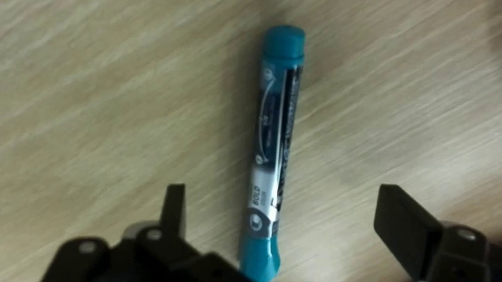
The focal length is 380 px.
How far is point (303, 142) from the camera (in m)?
0.18
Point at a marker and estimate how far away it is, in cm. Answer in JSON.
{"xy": [285, 37], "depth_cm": 14.0}
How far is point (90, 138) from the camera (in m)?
0.17
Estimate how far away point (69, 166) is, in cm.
17.5
